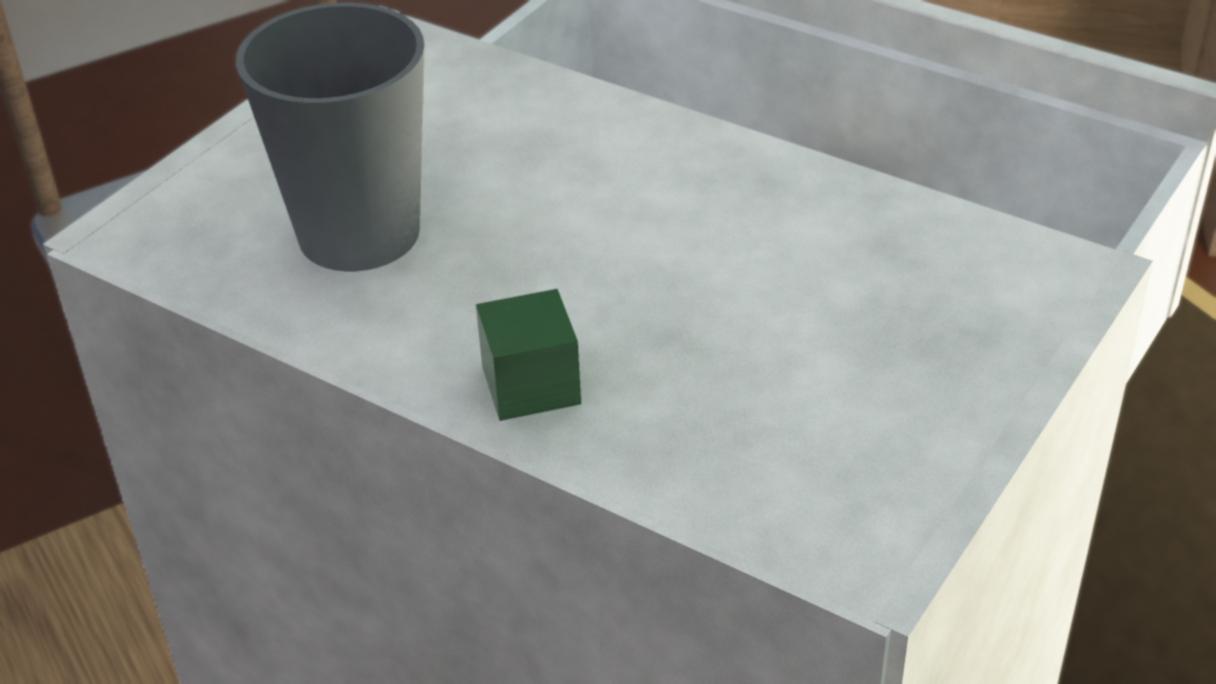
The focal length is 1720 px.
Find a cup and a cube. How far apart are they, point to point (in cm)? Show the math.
Cup: pixel (341, 141), depth ≈ 65.6 cm
Cube: pixel (529, 354), depth ≈ 62.2 cm
Offset across the image ≈ 10.9 cm
Depth offset = 65.6 − 62.2 = 3.4 cm
Total distance = √(offset across the image² + depth offset²) = √(10.9² + 3.4²) = 11.4 cm
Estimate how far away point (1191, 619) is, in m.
1.573
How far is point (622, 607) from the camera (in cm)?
63.4
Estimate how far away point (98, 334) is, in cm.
74.0
